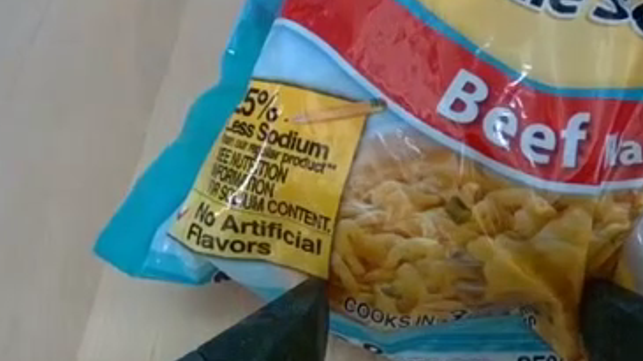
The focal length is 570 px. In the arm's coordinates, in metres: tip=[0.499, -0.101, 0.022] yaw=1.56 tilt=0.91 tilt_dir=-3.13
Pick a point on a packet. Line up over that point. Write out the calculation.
Packet: at (478, 136)
Where the gripper would land: (452, 300)
Offset right in the image ≈ 0.006 m
Offset up in the image ≈ 0.023 m
Image right, in the arm's axes = (cos(yaw), sin(yaw)) = (cos(1.56), sin(1.56)) = (0.011, 1.000)
Image up, in the arm's axes = (-sin(yaw), cos(yaw)) = (-1.000, 0.011)
Move = offset right × image right + offset up × image up = 0.006 × (0.011, 1.000) + 0.023 × (-1.000, 0.011) = (-0.023, 0.006) m
Goal = tip + move = (0.499, -0.101) + (-0.023, 0.006) = (0.476, -0.095) m
Length of the move = √((-0.023)² + 0.006²) = 0.024 m
Lined up before moving (within 0.02 m)? 0.024 ≥ 0.02, so no
